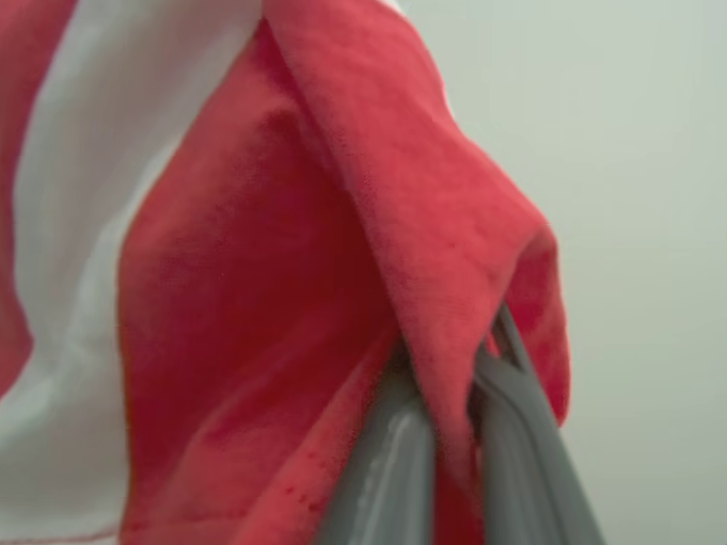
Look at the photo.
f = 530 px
Measure the straight-line distance from the spot at (x=679, y=68) to the spot at (x=491, y=60). Report lengths in millimetres. 278 millimeters
Along the viewing direction, how far away is the spot at (x=679, y=68) (millimetres)? 618 millimeters
What's the camera depth reading for the spot at (x=603, y=142) (millimetres)? 625 millimeters
how far away is the spot at (x=540, y=109) from the camera in this shot
Report lengths in millimetres. 594 millimeters
I'm checking: the spot at (x=668, y=350) further than 1700 millimeters from the camera? Answer yes or no. no
Work out how far the spot at (x=540, y=109) is from the spot at (x=668, y=350). Report lengths in millimetres. 443 millimeters
